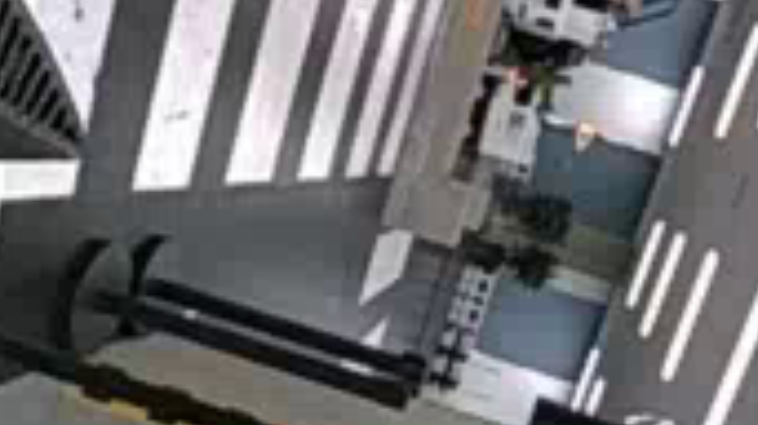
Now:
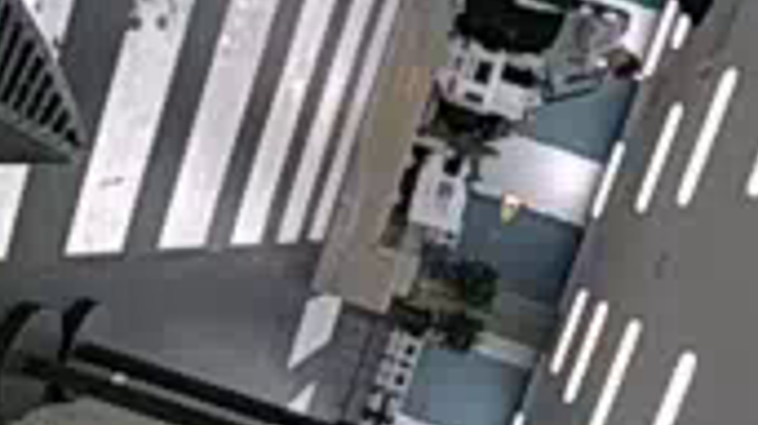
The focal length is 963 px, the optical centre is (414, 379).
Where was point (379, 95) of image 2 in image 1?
[446, 23]
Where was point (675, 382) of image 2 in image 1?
[755, 314]
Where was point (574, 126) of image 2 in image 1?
[650, 50]
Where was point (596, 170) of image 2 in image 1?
[673, 96]
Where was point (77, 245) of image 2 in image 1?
[144, 181]
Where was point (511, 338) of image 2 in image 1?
[585, 272]
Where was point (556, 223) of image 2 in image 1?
[631, 152]
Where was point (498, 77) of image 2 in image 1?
[570, 1]
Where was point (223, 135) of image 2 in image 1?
[288, 66]
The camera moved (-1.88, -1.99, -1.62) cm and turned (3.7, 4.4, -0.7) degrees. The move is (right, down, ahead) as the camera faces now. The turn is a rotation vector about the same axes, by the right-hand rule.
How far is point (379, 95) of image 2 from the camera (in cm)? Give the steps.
Same point in image 1: (446, 23)
Lens distortion: small
With the camera's turn undone = (446, 23) rotated by (-3.7, -4.4, 0.7) degrees = (376, 92)
Shift in x = 376 - 379 = -3 px, too small to triangulate
Estimated depth ~ 652.2 cm
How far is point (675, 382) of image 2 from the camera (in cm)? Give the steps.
Same point in image 1: (755, 314)
Lens distortion: small
With the camera's turn undone = (755, 314) rotated by (-3.7, -4.4, 0.7) degrees = (674, 381)
Shift in x = 674 - 675 = -1 px, too small to triangulate
Estimated depth ~ 653.1 cm
